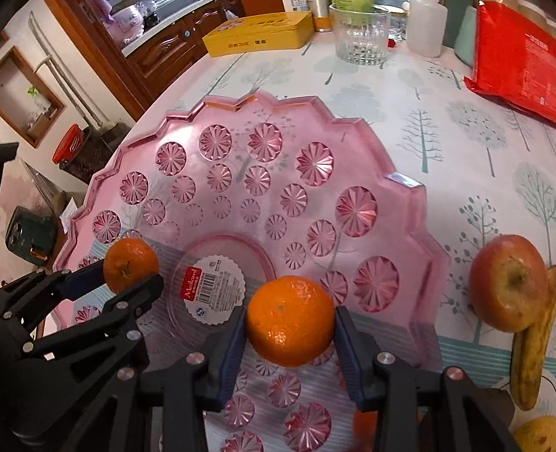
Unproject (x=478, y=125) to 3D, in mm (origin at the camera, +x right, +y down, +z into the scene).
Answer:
(234, -129, 193)

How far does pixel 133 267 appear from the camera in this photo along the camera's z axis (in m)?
0.140

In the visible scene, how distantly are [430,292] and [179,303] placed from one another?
17.3 cm

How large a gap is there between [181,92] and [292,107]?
27.8cm

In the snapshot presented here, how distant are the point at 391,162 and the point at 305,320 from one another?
0.297ft

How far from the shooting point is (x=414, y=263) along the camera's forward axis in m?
0.096

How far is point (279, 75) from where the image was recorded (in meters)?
0.284

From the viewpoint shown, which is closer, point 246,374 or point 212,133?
point 246,374

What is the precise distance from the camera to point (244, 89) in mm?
284

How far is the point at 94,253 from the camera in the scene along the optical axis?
0.167 meters

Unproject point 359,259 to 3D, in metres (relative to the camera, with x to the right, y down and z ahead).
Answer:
(0.045, 0.018, 0.127)

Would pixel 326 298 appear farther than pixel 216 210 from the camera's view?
No

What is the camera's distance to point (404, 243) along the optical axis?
0.103m

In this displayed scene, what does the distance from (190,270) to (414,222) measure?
0.535 feet

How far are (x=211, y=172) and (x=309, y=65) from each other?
0.744ft

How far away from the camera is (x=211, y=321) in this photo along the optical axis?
0.163 m

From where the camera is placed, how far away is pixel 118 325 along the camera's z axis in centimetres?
9.3

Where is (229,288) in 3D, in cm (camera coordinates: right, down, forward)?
(-3.6, 4.5, 17.1)

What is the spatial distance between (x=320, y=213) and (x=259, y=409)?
0.420ft

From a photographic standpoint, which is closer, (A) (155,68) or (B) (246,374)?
(B) (246,374)

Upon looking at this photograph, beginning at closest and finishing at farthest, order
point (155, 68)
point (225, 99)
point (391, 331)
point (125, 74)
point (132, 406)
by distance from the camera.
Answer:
1. point (132, 406)
2. point (391, 331)
3. point (225, 99)
4. point (125, 74)
5. point (155, 68)

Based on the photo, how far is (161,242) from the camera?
19.7 centimetres

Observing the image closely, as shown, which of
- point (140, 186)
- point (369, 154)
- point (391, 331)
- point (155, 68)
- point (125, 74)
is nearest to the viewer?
point (391, 331)
